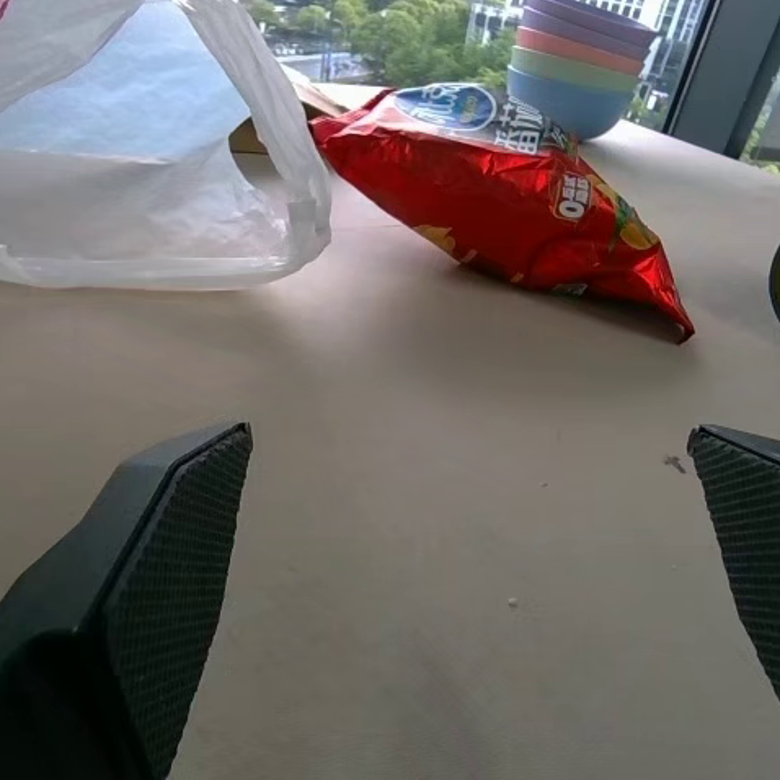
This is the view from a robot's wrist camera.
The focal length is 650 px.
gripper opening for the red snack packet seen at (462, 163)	8 cm
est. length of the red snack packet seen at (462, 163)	19 cm
